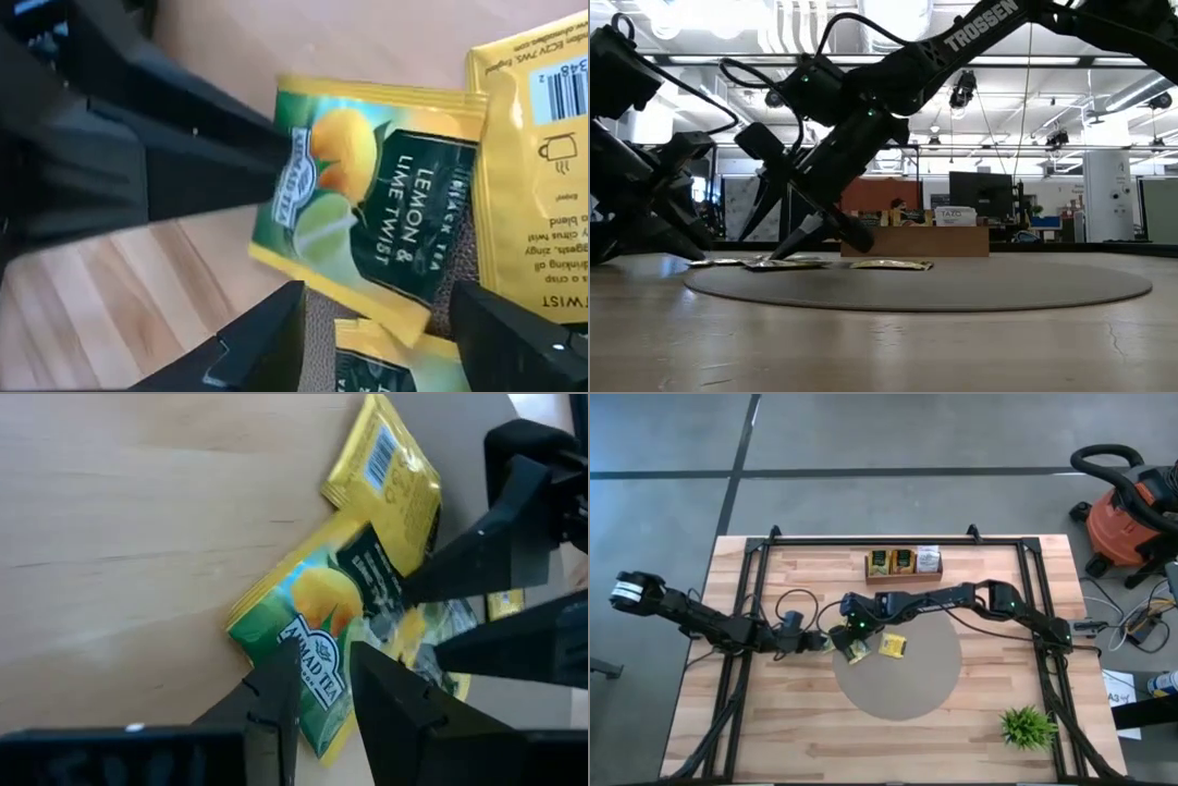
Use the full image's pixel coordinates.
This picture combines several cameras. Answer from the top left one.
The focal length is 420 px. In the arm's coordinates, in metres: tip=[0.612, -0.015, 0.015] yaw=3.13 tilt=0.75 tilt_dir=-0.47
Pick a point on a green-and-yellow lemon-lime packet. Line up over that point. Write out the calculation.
Green-and-yellow lemon-lime packet: pixel (364, 195)
Spot straight below the gripper: (411, 297)
Offset right in the picture ≈ -0.016 m
Offset up in the picture ≈ 0.029 m
Picture right, in the arm's axes = (cos(yaw), sin(yaw)) = (cos(3.13), sin(3.13)) = (-1.000, 0.012)
Picture up, in the arm's axes = (-sin(yaw), cos(yaw)) = (-0.012, -1.000)
Move = offset right × picture right + offset up × picture up = -0.016 × (-1.000, 0.012) + 0.029 × (-0.012, -1.000) = (0.016, -0.029) m
Target = tip + move = (0.612, -0.015) + (0.016, -0.029) = (0.628, -0.044) m
Distance to move = √(0.016² + (-0.029)²) = 0.033 m
Lined up to begin with (within 0.02 m)? 0.033 ≥ 0.02, so no
